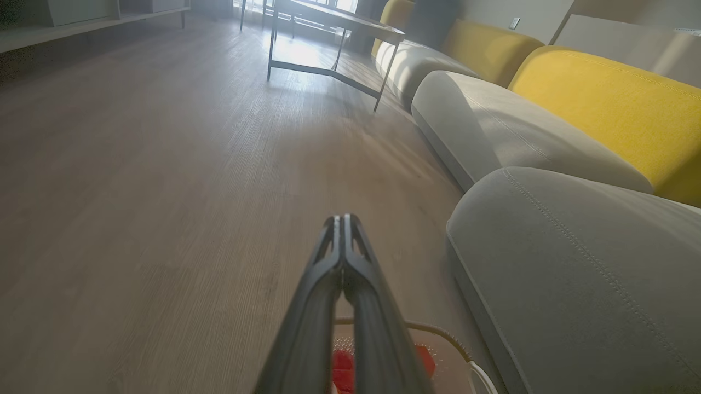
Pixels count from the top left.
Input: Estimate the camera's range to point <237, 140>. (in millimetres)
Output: 1046 mm.
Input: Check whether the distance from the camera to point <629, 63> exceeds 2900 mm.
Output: Nope.
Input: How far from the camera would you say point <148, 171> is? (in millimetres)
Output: 798 mm.
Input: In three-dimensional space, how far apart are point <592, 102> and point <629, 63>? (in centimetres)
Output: 62.1 cm.
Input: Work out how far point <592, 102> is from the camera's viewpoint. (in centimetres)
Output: 117.7 cm.
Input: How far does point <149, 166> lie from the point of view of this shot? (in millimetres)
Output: 813 mm.
